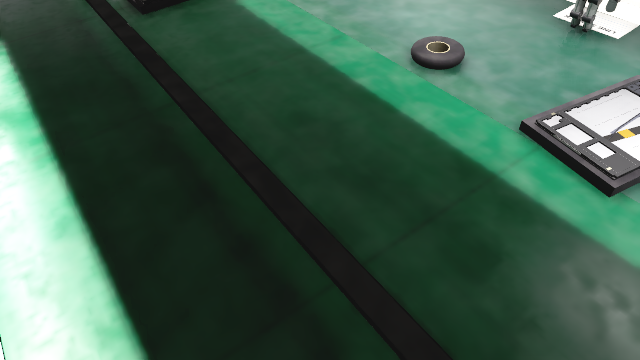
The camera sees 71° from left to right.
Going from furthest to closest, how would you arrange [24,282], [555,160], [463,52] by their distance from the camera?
[463,52] > [555,160] > [24,282]

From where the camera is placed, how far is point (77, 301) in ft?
1.553

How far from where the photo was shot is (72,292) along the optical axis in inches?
18.96

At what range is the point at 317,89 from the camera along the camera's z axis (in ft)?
2.406

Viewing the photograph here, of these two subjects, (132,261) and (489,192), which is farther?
(489,192)

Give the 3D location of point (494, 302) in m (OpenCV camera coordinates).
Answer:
(0.175, 0.123, 0.448)

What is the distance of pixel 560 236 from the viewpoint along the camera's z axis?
1.645ft

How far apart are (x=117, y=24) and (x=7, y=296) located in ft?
2.114

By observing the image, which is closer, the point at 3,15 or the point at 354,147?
the point at 354,147

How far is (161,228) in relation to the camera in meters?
0.539

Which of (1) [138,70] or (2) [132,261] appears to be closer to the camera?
(2) [132,261]

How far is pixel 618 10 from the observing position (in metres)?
2.372

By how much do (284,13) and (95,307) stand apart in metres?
0.696

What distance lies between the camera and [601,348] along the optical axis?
41.1 centimetres

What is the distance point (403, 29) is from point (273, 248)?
55.6 cm

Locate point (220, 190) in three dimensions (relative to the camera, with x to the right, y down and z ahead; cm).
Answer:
(-12.9, 1.4, 58.0)

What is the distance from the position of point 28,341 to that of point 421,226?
428 mm

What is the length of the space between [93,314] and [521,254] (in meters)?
0.457

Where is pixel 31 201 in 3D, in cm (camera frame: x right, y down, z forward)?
(-37.6, 2.8, 58.3)

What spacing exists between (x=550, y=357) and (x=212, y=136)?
19.51 inches

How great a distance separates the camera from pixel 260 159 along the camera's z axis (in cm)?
61.8

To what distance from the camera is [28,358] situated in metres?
0.431

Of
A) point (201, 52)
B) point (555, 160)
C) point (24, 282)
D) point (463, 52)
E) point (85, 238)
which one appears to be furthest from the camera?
point (201, 52)
